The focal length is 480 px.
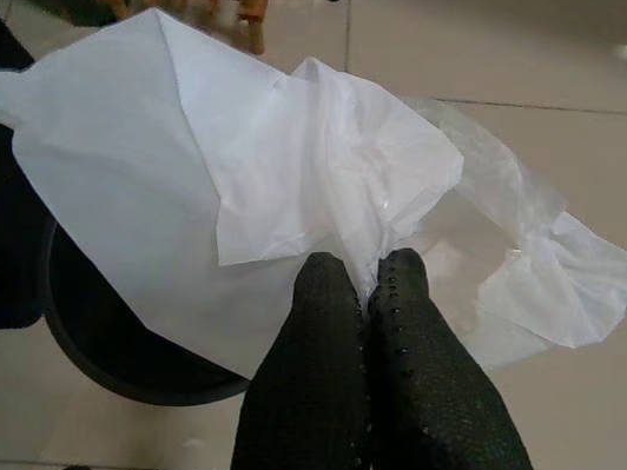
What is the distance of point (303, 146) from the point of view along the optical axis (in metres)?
0.112

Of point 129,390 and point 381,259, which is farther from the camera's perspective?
point 129,390

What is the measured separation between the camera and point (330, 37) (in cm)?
71.8

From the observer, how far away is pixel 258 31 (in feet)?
2.171

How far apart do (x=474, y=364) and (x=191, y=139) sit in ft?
0.251

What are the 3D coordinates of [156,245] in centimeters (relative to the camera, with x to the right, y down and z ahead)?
(-3.8, 0.3, 11.6)

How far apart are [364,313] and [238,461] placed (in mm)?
36

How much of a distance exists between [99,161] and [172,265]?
29mm

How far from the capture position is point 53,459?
563mm

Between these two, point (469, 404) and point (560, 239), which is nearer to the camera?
point (469, 404)

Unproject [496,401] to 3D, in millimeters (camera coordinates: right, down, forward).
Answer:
(24, 22, 61)

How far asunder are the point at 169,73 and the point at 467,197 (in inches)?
3.28

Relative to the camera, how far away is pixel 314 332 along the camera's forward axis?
0.213 ft

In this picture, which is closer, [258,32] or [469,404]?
[469,404]

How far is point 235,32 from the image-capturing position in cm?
71.2

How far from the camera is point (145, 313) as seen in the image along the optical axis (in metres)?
0.126

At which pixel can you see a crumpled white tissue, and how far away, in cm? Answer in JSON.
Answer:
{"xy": [288, 171], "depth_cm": 11.1}

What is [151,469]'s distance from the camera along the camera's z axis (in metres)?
0.559
